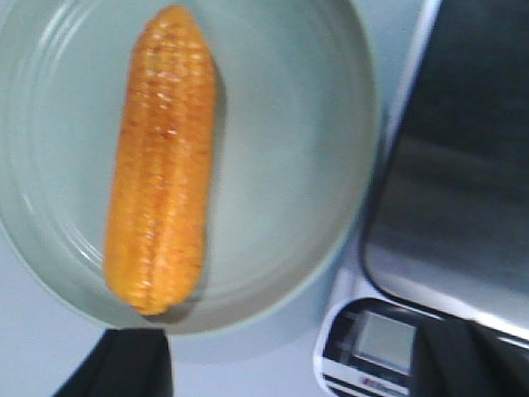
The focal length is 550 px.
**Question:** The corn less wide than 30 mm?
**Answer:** no

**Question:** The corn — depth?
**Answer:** about 238 mm

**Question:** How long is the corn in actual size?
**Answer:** about 134 mm

